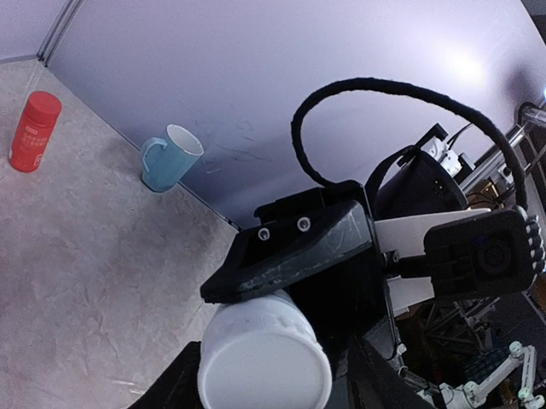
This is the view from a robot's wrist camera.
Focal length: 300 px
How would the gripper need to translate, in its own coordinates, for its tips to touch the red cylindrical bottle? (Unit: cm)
28.6 cm left / 6.8 cm up / 24.6 cm forward
